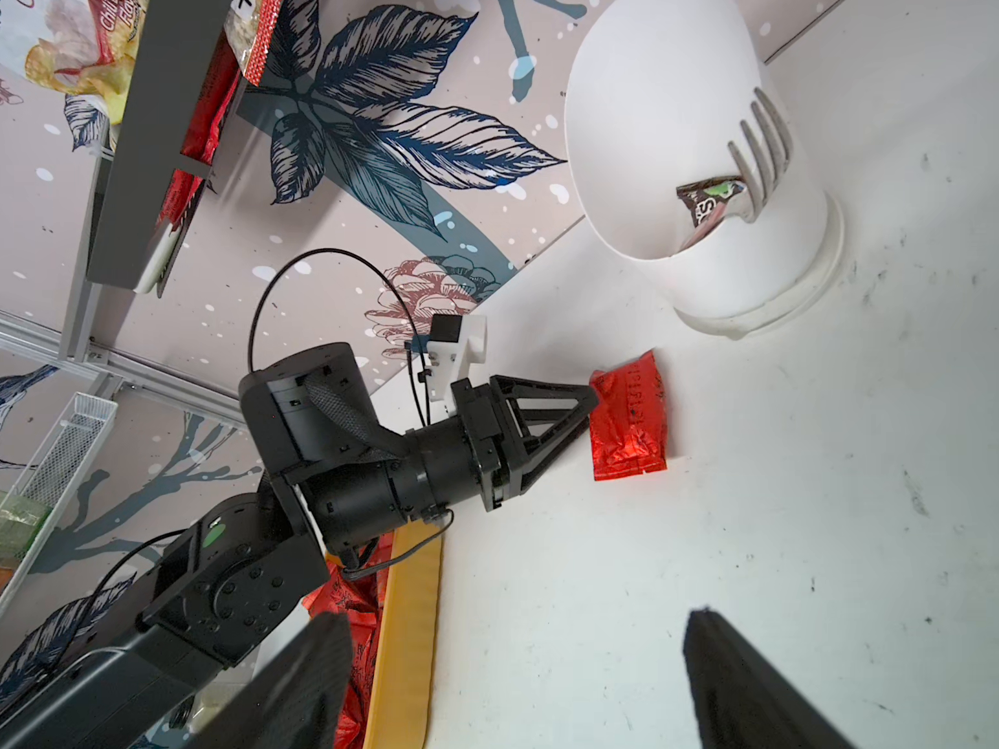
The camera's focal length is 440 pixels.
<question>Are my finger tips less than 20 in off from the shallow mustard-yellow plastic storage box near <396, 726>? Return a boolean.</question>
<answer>True</answer>
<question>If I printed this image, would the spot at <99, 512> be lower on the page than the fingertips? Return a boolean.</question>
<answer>False</answer>
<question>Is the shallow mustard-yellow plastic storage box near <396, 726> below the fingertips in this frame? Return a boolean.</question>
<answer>True</answer>
